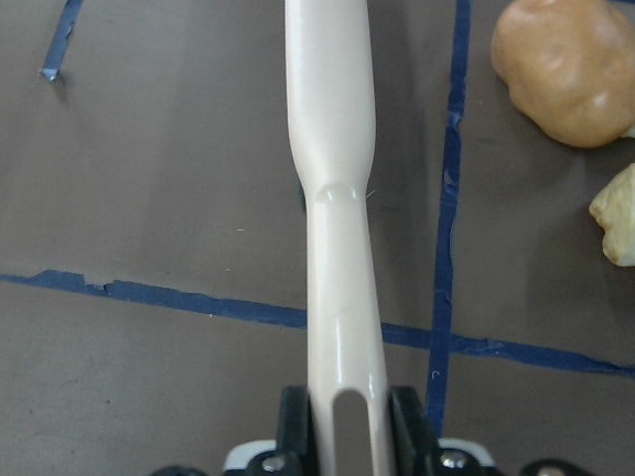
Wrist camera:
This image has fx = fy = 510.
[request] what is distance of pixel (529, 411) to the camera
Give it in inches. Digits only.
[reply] 10
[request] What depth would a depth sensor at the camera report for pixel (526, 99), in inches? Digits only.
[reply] 11
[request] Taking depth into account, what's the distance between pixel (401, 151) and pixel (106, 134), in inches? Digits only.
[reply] 7
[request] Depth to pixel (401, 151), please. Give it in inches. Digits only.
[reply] 12
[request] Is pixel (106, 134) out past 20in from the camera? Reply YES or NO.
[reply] NO
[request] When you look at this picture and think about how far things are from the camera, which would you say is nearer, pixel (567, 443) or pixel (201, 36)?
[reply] pixel (567, 443)
